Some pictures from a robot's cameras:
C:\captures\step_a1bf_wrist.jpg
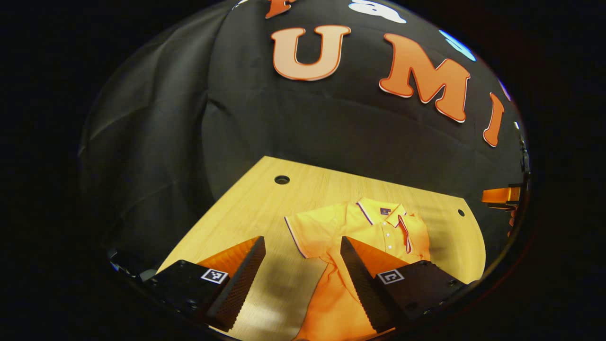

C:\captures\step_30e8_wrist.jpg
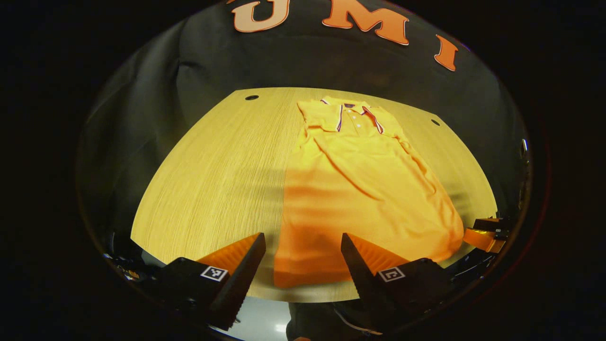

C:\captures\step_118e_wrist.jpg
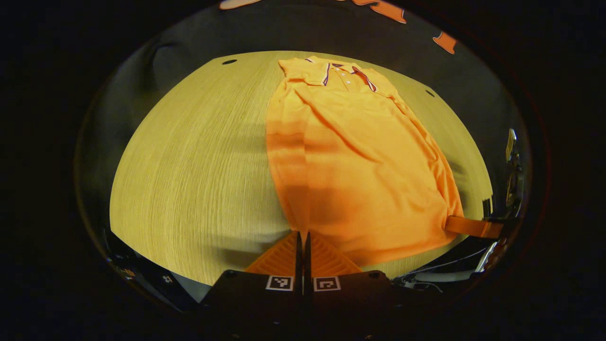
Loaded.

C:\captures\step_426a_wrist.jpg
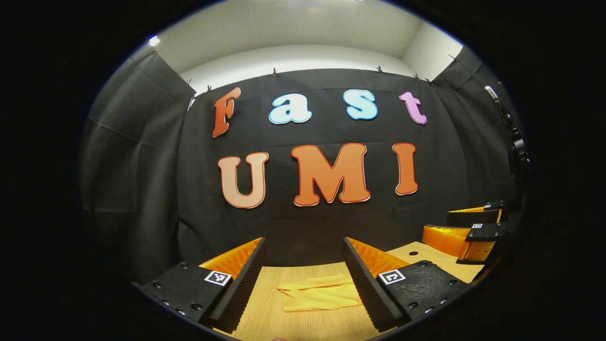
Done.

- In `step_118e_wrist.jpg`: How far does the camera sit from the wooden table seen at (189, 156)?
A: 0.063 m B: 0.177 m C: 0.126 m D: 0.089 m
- B
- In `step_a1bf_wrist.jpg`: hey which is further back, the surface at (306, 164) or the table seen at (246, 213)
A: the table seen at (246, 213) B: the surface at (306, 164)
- B
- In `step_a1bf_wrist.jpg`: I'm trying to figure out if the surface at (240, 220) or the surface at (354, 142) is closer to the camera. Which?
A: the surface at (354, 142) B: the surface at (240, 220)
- B
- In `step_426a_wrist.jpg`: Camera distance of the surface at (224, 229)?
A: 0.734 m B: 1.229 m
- A
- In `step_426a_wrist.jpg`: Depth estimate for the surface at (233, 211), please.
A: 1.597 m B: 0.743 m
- B
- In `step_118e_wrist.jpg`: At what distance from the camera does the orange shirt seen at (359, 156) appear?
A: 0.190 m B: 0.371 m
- A
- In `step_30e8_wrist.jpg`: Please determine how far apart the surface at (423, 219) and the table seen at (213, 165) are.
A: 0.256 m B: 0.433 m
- B
